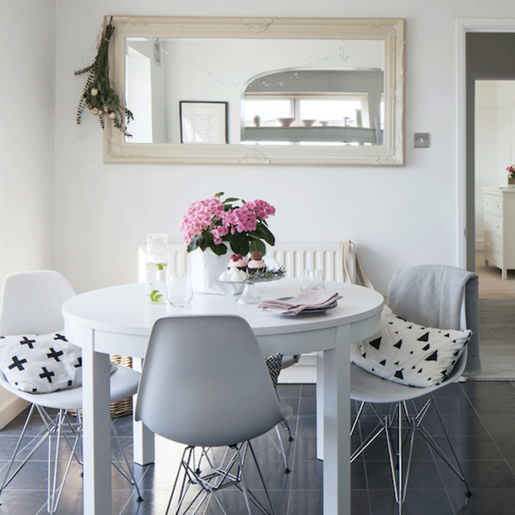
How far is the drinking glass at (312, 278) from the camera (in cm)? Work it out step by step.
Opposite edges: (301, 280), (324, 280)
True size ~ 7.8 cm
Size in pixels = 324 - 301 = 23 px
Focal length ~ 580 px
Depth = focal length * true size / size in pixels = 580 * 7.8 / 23 = 196.7 cm
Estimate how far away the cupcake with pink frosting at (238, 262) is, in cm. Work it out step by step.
Opposite edges: (227, 264), (246, 264)
True size ~ 7.0 cm
Size in pixels = 246 - 227 = 19 px
Depth = focal length * true size / size in pixels = 580 * 7.0 / 19 = 213.7 cm
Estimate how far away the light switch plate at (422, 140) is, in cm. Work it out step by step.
Opposite edges: (414, 140), (429, 140)
True size ~ 9.8 cm
Size in pixels = 429 - 414 = 15 px
Depth = focal length * true size / size in pixels = 580 * 9.8 / 15 = 378.9 cm
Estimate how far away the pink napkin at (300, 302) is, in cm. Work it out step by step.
Opposite edges: (262, 310), (337, 292)
True size ~ 24.8 cm
Size in pixels = sqrt((337 - 262)**2 + (310 - 292)**2) = 77 px
Depth = focal length * true size / size in pixels = 580 * 24.8 / 77 = 186.8 cm
